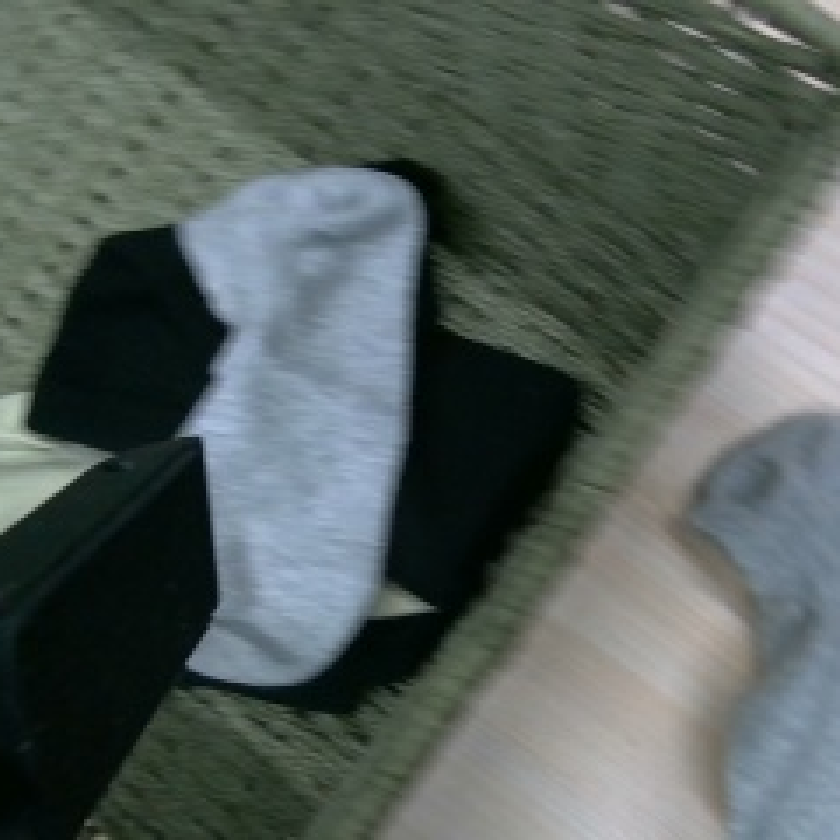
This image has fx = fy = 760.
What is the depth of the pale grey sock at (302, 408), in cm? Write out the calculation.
Real size ≈ 13.5 cm
Endpoints: (302, 173), (302, 680)
Size in the image = 680 - 173 = 507 px
Distance = focal length · real size / size in the image = 760 · 13.5 / 507 = 20.2 cm
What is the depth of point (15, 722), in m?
0.058
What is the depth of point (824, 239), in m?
0.246
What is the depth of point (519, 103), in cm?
22.1
